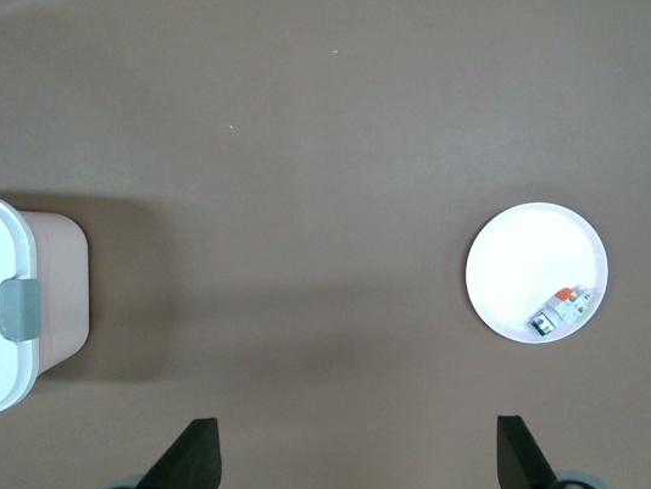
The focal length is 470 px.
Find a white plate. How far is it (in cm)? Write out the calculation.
Pixel: (537, 249)
Edge pixels: (486, 323), (587, 222)
Apparent size = √((587 − 486)² + (323 − 222)²) = 143 px
Physical size ≈ 18.5 cm
Distance = focal length × physical size / apparent size = 470 × 18.5 / 143 = 60.8 cm
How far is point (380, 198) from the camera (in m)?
0.627
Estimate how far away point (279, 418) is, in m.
0.659
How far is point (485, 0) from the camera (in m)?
0.600
